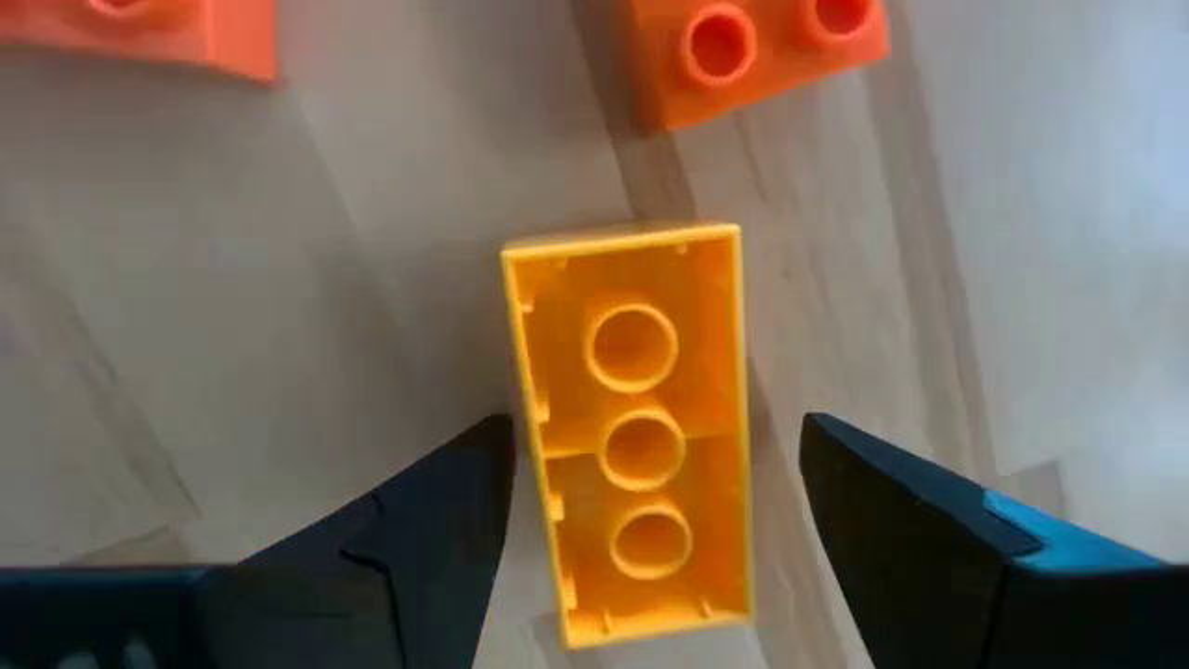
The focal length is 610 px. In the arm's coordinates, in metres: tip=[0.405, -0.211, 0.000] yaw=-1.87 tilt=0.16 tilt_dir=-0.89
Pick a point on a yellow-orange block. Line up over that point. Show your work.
Yellow-orange block: pixel (632, 354)
Going straight down, the gripper lands at: (665, 437)
Gap right in the picture: about -0.009 m
Gap up in the picture: about 0.021 m
Picture right, in the arm's axes = (cos(yaw), sin(yaw)) = (cos(-1.87), sin(-1.87)) = (-0.295, -0.956)
Picture up, in the arm's axes = (-sin(yaw), cos(yaw)) = (0.956, -0.295)
Move = gap right * picture right + gap up * picture up = -0.009 * (-0.295, -0.956) + 0.021 * (0.956, -0.295) = (0.023, 0.002) m
Goal = tip + move = (0.405, -0.211) + (0.023, 0.002) = (0.428, -0.209) m
Length of the move = sqrt(0.023^2 + 0.002^2) = 0.023 m
Lined up before moving (within 0.02 m)? 0.023 >= 0.02, so no
